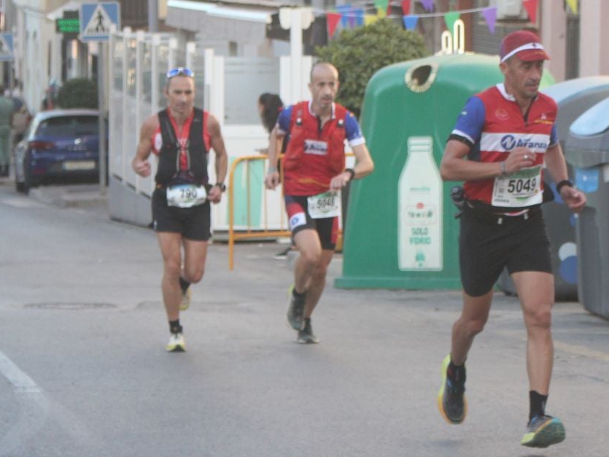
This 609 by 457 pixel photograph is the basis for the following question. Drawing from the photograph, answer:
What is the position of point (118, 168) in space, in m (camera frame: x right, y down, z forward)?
(-2.95, -0.95, 31.89)

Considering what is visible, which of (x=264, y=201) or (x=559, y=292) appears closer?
(x=559, y=292)

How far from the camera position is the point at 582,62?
2506cm

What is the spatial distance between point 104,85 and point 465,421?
91.1 ft

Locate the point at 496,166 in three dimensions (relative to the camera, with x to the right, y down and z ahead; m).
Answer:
(0.83, -0.27, 8.64)

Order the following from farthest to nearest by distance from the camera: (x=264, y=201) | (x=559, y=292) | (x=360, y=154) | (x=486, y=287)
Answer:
1. (x=264, y=201)
2. (x=559, y=292)
3. (x=360, y=154)
4. (x=486, y=287)

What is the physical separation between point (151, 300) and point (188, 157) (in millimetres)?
4070

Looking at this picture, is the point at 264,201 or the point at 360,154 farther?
the point at 264,201

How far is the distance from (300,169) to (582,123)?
254 cm

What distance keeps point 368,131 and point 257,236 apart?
26.6 feet

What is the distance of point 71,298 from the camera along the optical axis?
16.8 metres

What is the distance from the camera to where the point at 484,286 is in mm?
8818

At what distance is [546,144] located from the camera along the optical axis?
8.83m

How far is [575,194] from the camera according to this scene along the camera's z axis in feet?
27.7

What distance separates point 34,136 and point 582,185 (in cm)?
2634

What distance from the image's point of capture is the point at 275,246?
79.8 feet

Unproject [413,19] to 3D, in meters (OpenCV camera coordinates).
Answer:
(1.62, -3.08, 29.67)

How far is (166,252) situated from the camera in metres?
12.5

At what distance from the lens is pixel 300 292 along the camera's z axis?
12.9 m

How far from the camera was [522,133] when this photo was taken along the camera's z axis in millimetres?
8778

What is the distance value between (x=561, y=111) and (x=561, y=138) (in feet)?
2.51

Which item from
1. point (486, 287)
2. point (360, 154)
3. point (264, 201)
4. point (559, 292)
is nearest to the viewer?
point (486, 287)
